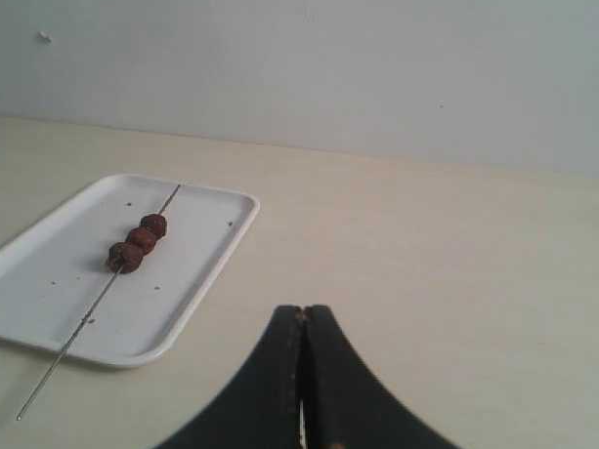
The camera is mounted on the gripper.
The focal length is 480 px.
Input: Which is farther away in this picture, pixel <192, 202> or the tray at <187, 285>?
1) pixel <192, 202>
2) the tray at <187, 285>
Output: 1) pixel <192, 202>
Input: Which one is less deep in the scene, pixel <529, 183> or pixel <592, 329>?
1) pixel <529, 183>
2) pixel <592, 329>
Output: 2) pixel <592, 329>
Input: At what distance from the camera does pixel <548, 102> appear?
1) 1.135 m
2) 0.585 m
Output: 2) 0.585 m
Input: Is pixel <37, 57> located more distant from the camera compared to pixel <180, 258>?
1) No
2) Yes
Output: 2) Yes
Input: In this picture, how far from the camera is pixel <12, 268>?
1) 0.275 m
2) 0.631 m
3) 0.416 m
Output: 3) 0.416 m
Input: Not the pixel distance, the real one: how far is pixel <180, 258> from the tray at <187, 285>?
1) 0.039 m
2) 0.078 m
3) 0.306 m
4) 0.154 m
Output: 1) 0.039 m
